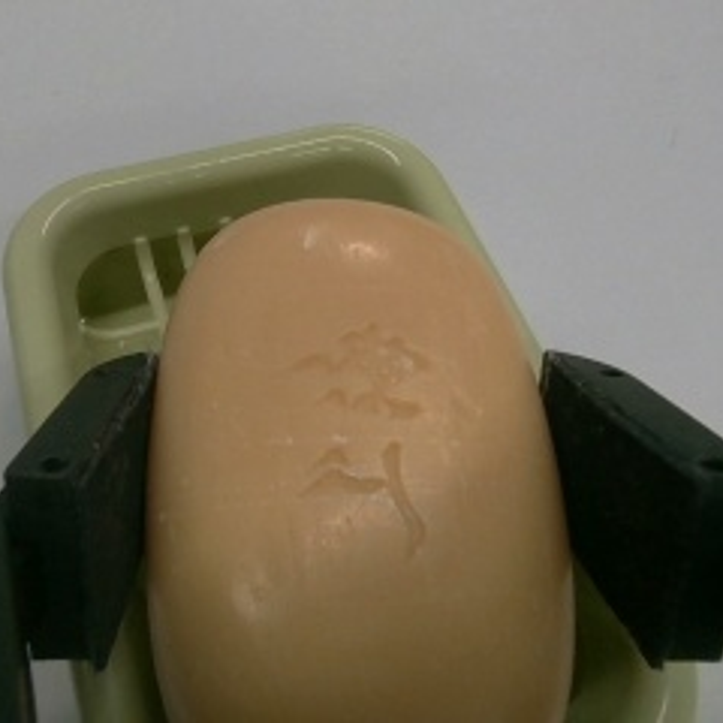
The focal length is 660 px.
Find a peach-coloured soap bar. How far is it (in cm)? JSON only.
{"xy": [363, 573], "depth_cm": 7.0}
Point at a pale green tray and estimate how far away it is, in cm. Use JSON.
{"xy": [112, 233], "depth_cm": 12.6}
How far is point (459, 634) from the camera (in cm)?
7.0
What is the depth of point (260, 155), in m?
0.13
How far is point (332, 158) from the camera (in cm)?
13.1
